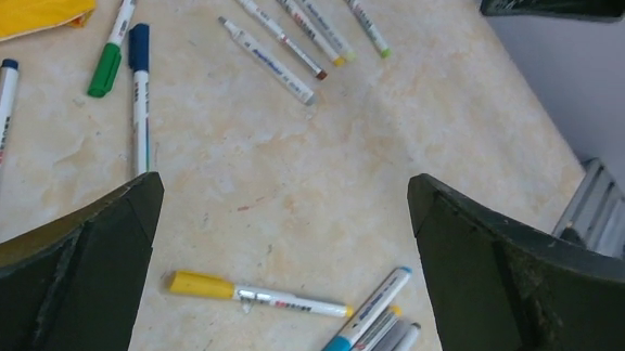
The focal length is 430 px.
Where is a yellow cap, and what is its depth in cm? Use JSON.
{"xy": [187, 282], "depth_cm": 26.1}
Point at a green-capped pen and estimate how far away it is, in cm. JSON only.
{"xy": [105, 73], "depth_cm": 28.8}
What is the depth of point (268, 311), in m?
0.293
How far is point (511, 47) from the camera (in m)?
0.700
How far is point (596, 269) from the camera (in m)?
0.067
